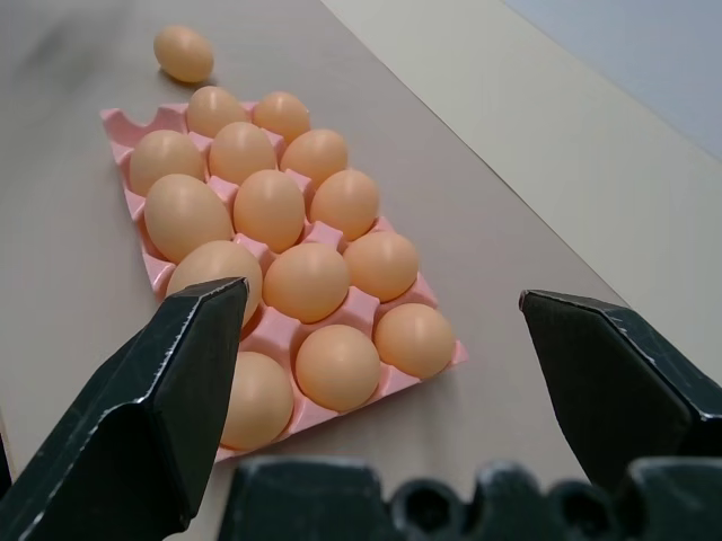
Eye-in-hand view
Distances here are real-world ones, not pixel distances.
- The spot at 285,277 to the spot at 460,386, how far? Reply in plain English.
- As the crow flies, the spot at 285,277 to the spot at 460,386 is 0.113 metres.
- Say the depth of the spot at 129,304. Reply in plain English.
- Along the camera's viewing axis, the spot at 129,304 is 0.229 metres out.
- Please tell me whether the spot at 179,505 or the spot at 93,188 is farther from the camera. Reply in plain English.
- Between the spot at 179,505 and the spot at 93,188, the greater distance from the camera belongs to the spot at 93,188.
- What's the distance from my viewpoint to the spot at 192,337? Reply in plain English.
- The spot at 192,337 appears at a camera distance of 0.067 metres.
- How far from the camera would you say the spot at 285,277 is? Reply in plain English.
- In this image, the depth of the spot at 285,277 is roughly 0.215 metres.
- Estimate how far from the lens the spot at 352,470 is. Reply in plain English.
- Relative to the camera, the spot at 352,470 sits at a depth of 0.048 metres.
